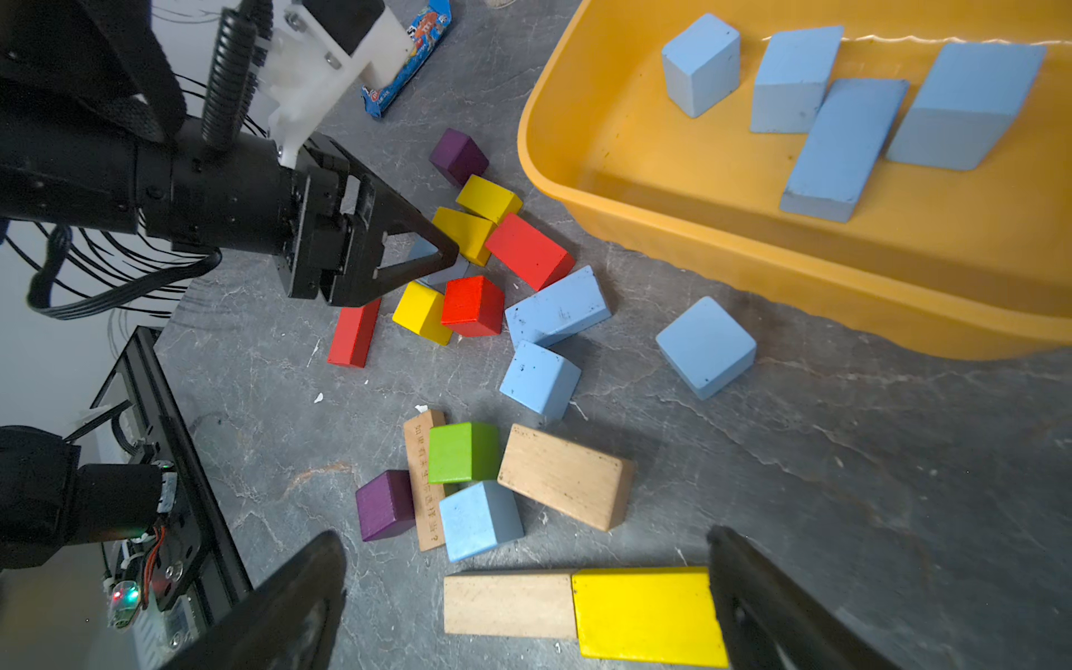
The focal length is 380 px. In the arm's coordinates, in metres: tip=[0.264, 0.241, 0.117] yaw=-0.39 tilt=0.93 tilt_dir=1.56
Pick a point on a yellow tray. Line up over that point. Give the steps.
Yellow tray: pixel (943, 271)
Going straight down, the gripper lands at: (609, 525)
Error right in the picture ≈ 0.141 m
Error up in the picture ≈ 0.091 m
Picture right, in the arm's axes = (cos(yaw), sin(yaw)) = (cos(-0.39), sin(-0.39)) = (0.925, -0.380)
Picture up, in the arm's axes = (-sin(yaw), cos(yaw)) = (0.380, 0.925)
Move = error right × picture right + error up × picture up = 0.141 × (0.925, -0.380) + 0.091 × (0.380, 0.925) = (0.165, 0.031) m
Goal = tip + move = (0.264, 0.241) + (0.165, 0.031) = (0.429, 0.272) m
Length of the move = √(0.165² + 0.031²) = 0.168 m
Already lined up (within 0.02 m)? 0.168 ≥ 0.02, so no
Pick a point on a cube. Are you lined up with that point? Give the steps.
Cube: pixel (709, 347)
Going straight down, the gripper lands at: (609, 525)
Error right in the picture ≈ 0.049 m
Error up in the picture ≈ 0.067 m
Picture right, in the arm's axes = (cos(yaw), sin(yaw)) = (cos(-0.39), sin(-0.39)) = (0.925, -0.380)
Picture up, in the arm's axes = (-sin(yaw), cos(yaw)) = (0.380, 0.925)
Move = error right × picture right + error up × picture up = 0.049 × (0.925, -0.380) + 0.067 × (0.380, 0.925) = (0.071, 0.043) m
Goal = tip + move = (0.264, 0.241) + (0.071, 0.043) = (0.335, 0.284) m
Length of the move = √(0.071² + 0.043²) = 0.083 m
Lined up (within 0.02 m)? 0.083 ≥ 0.02, so no
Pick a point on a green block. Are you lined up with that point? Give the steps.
Green block: pixel (463, 445)
Going straight down, the gripper lands at: (609, 525)
Error right in the picture ≈ -0.079 m
Error up in the picture ≈ 0.035 m
Picture right, in the arm's axes = (cos(yaw), sin(yaw)) = (cos(-0.39), sin(-0.39)) = (0.925, -0.380)
Picture up, in the arm's axes = (-sin(yaw), cos(yaw)) = (0.380, 0.925)
Move = error right × picture right + error up × picture up = -0.079 × (0.925, -0.380) + 0.035 × (0.380, 0.925) = (-0.060, 0.062) m
Goal = tip + move = (0.264, 0.241) + (-0.060, 0.062) = (0.204, 0.303) m
Length of the move = √((-0.060)² + 0.062²) = 0.086 m
Lined up (within 0.02 m)? 0.086 ≥ 0.02, so no
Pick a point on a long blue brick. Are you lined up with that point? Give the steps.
Long blue brick: pixel (857, 113)
Going straight down, the gripper lands at: (609, 525)
Error right in the picture ≈ 0.127 m
Error up in the picture ≈ 0.164 m
Picture right, in the arm's axes = (cos(yaw), sin(yaw)) = (cos(-0.39), sin(-0.39)) = (0.925, -0.380)
Picture up, in the arm's axes = (-sin(yaw), cos(yaw)) = (0.380, 0.925)
Move = error right × picture right + error up × picture up = 0.127 × (0.925, -0.380) + 0.164 × (0.380, 0.925) = (0.180, 0.103) m
Goal = tip + move = (0.264, 0.241) + (0.180, 0.103) = (0.444, 0.344) m
Length of the move = √(0.180² + 0.103²) = 0.207 m
Lined up (within 0.02 m)? 0.207 ≥ 0.02, so no
